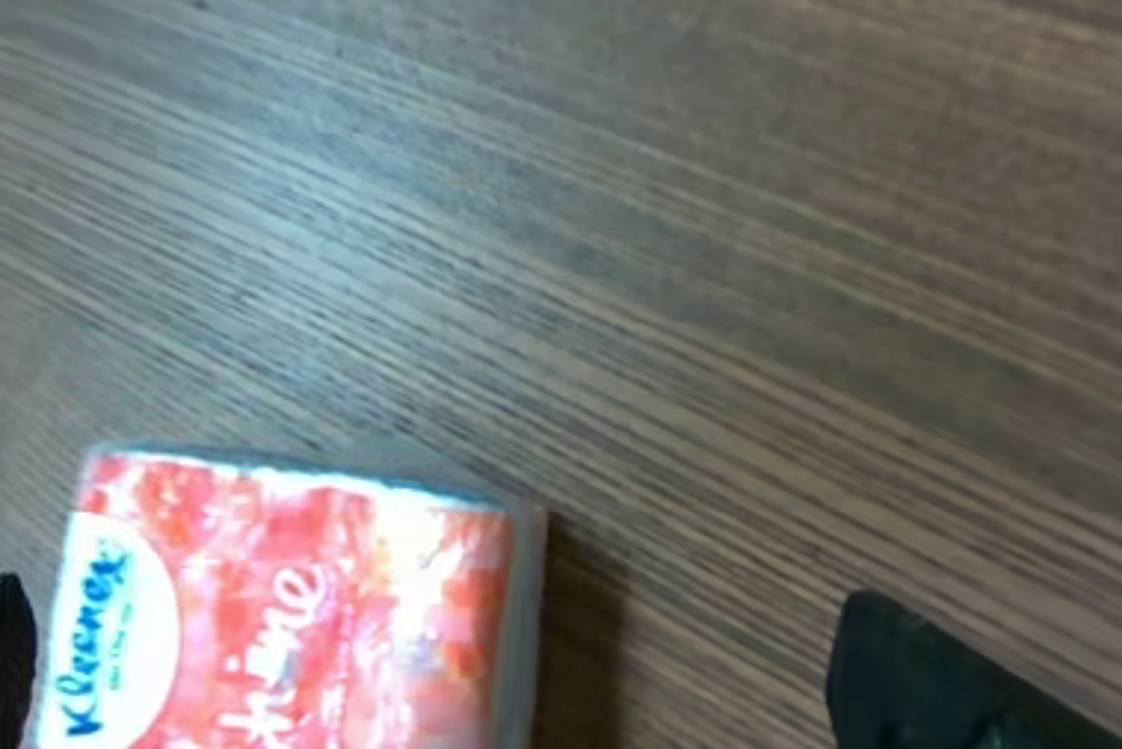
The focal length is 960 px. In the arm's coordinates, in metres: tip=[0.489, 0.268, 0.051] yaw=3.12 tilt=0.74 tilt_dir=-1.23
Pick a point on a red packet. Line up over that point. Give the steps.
Red packet: pixel (294, 629)
Where the gripper would land: (531, 605)
Offset right in the picture: about -0.032 m
Offset up in the picture: about -0.004 m
Picture right, in the arm's axes = (cos(yaw), sin(yaw)) = (cos(3.12), sin(3.12)) = (-1.000, 0.022)
Picture up, in the arm's axes = (-sin(yaw), cos(yaw)) = (-0.022, -1.000)
Move = offset right * picture right + offset up * picture up = -0.032 * (-1.000, 0.022) + (-0.004) * (-0.022, -1.000) = (0.032, 0.003) m
New position = tip + move = (0.489, 0.268) + (0.032, 0.003) = (0.521, 0.271) m
Distance to move = sqrt(0.032^2 + 0.003^2) = 0.032 m
Already lined up (within 0.02 m)? 0.032 >= 0.02, so no
